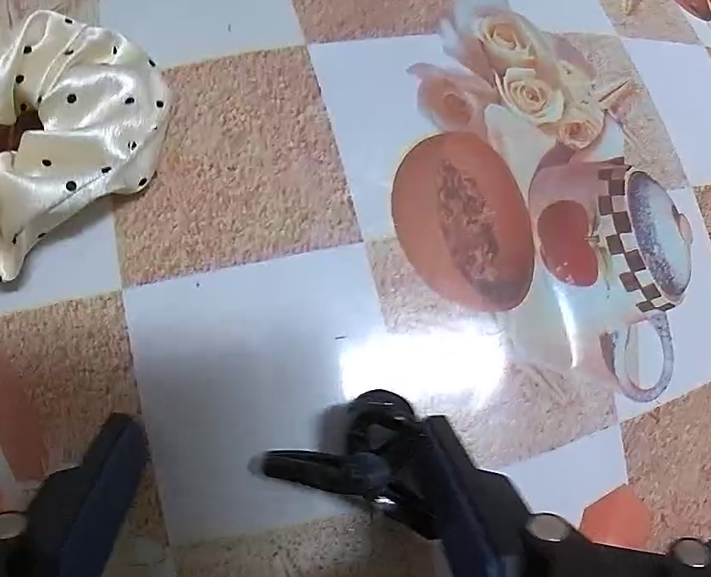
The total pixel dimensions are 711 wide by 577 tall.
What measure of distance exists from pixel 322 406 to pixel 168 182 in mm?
73

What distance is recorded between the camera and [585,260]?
0.487 feet

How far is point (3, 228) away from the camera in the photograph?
0.337ft

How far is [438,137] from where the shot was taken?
0.491ft

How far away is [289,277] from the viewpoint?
0.133 m

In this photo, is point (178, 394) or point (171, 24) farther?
point (171, 24)

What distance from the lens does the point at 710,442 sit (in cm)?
14.3

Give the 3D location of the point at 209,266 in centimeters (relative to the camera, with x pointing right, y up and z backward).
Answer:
(-3.7, 0.6, -13.0)

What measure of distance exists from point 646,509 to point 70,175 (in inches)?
7.43

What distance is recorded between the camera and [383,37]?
0.156 m

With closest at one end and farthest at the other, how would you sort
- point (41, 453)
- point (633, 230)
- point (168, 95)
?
point (41, 453) → point (168, 95) → point (633, 230)

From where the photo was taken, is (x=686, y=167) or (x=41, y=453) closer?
(x=41, y=453)

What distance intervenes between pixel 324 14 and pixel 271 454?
13.5cm

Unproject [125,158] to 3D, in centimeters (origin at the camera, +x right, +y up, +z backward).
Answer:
(-5.7, 3.3, -11.9)

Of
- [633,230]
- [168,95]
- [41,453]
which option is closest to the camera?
[41,453]

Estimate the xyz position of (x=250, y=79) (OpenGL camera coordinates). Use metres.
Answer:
(-0.030, 0.063, -0.145)

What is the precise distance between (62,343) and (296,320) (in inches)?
2.43

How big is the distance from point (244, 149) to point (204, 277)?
3.8cm

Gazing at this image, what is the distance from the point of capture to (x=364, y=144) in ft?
0.476

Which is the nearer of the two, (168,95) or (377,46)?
(168,95)

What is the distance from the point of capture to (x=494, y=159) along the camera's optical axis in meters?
0.151

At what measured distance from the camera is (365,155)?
0.144 metres

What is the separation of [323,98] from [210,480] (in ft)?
0.362
